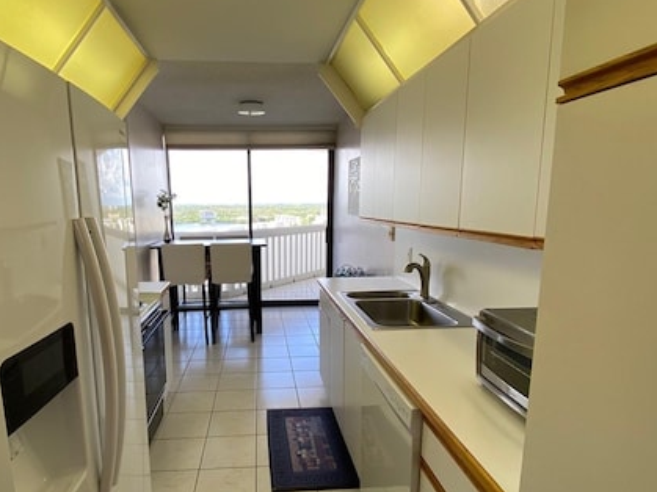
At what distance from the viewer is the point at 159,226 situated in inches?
184

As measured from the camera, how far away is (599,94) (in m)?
0.65

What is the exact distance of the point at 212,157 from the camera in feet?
17.2

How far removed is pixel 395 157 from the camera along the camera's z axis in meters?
2.48

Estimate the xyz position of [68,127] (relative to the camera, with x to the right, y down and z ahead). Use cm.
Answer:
(-60, -27, 85)

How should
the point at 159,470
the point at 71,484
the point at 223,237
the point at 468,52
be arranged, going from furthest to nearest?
the point at 223,237 > the point at 159,470 > the point at 468,52 > the point at 71,484

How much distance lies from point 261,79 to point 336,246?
2.61m

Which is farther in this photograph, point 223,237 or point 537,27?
point 223,237

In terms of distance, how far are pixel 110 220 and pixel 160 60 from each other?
2.17 m

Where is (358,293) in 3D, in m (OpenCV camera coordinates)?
(0.18, 0.34, 2.68)

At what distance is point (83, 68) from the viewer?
2334mm

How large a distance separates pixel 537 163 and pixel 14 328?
1.40 metres

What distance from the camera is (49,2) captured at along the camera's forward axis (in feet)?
5.86

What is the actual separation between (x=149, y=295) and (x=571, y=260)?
8.60 ft

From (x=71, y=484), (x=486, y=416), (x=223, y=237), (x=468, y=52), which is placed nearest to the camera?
(x=71, y=484)

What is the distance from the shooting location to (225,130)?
514cm

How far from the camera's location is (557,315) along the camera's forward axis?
2.38ft

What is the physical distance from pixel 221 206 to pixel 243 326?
1.75 m

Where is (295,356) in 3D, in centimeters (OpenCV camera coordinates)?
(-37, 115, 393)

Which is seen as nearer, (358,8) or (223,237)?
(358,8)

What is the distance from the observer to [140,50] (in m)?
2.61

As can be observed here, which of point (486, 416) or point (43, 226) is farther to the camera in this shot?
point (486, 416)

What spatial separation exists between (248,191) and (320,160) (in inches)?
42.8
